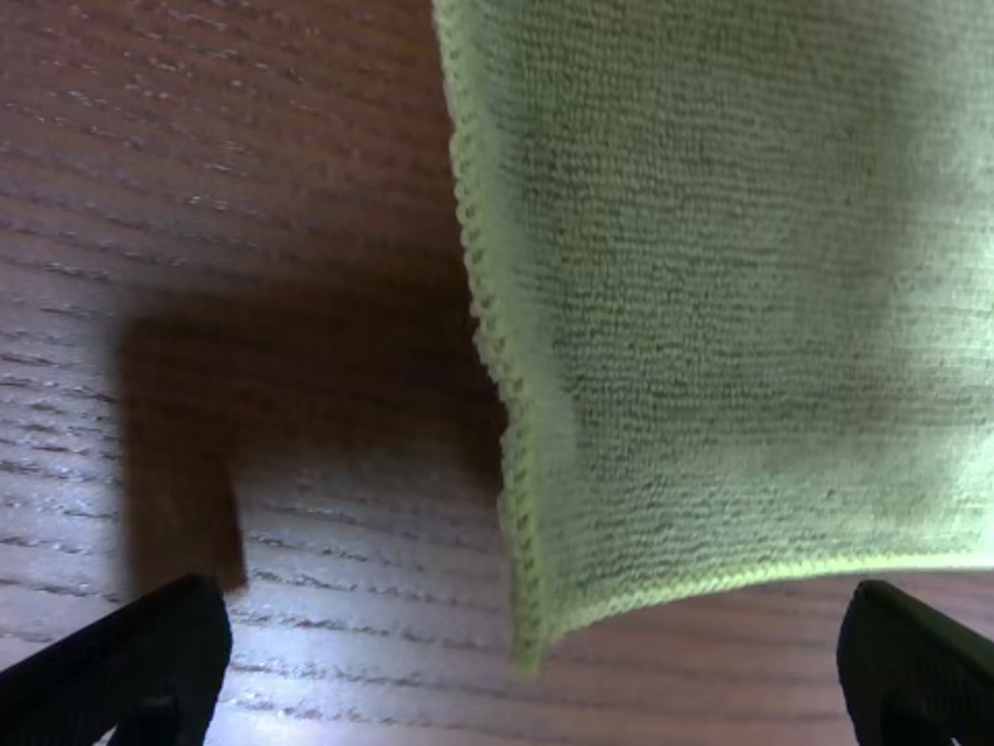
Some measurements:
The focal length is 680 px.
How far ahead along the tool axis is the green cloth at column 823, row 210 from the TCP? 45 millimetres.
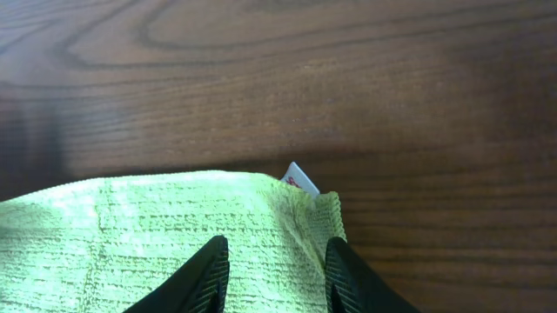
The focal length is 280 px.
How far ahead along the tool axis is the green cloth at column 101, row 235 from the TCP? 63 millimetres.
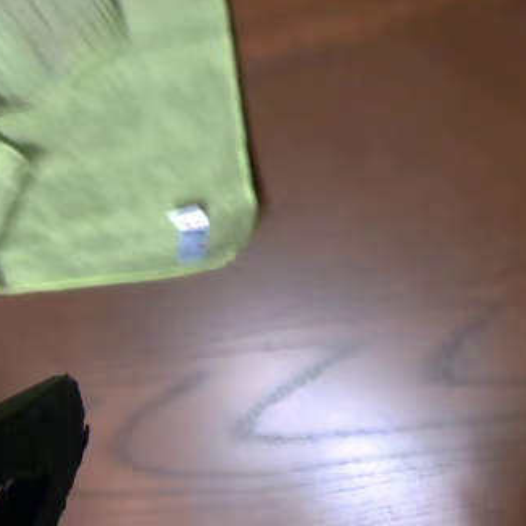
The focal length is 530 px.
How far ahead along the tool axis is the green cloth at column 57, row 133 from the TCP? 262 millimetres.
